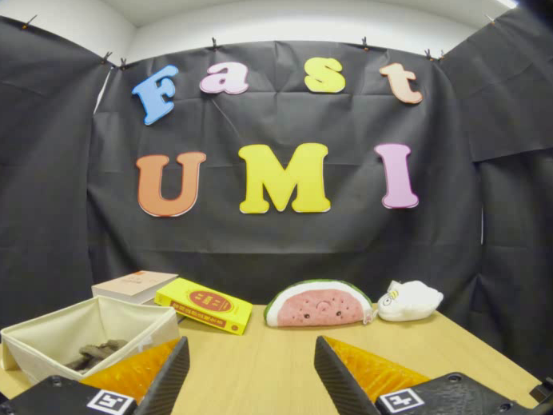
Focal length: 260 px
Give me the range from the camera to the soft fabric box at (60, 337).
28.4 centimeters

is the camera less than 70 centimeters away from pixel (98, 116)
Answer yes or no.
no

Please report the distance between the lens and pixel (309, 267).
96.2 centimeters

How far off is pixel (89, 205) from whoever took this picture?
99.7 centimeters

What's the distance between pixel (89, 205) and the soft fabric box at (60, 337)?
91.6 centimeters

